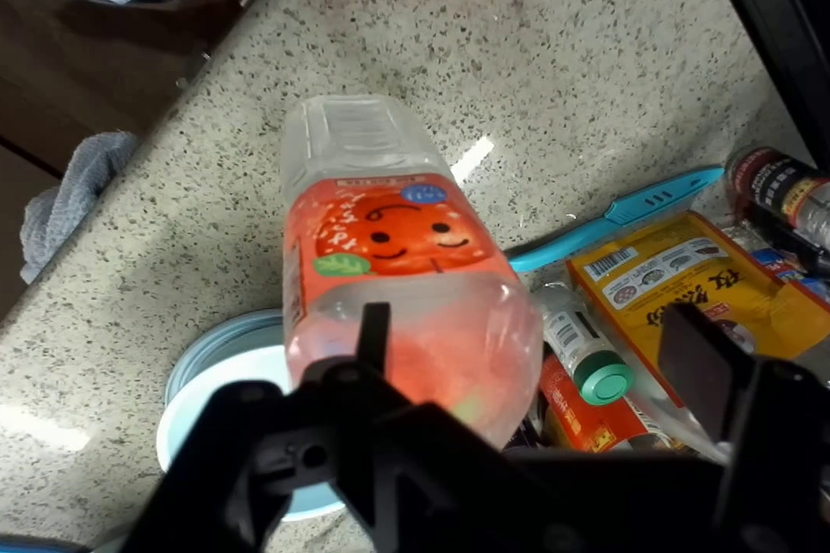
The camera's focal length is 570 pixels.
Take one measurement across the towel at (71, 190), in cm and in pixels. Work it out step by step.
Physical size ≈ 14.1 cm
Opposite edges: (22, 255), (117, 131)
Size in the image = √((117 - 22)² + (255 - 131)²) = 156 px
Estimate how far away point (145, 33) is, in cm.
107.0
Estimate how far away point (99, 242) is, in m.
0.392
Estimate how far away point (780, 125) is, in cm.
46.8
